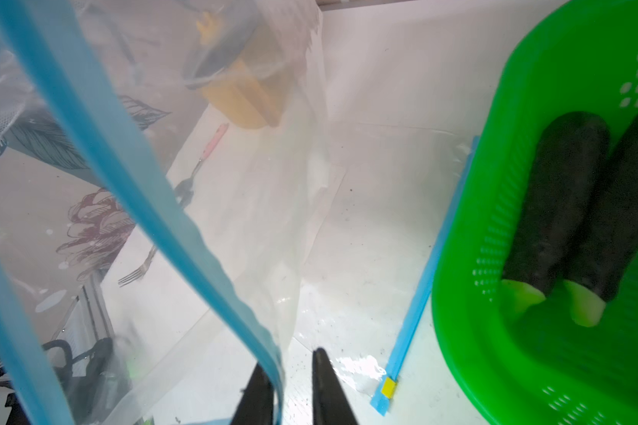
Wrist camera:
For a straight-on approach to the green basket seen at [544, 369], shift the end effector 17.9 centimetres to the right and 8.6 centimetres down.
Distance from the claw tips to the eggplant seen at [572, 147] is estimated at 24.8 centimetres.
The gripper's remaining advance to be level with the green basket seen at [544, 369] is 5.7 centimetres.
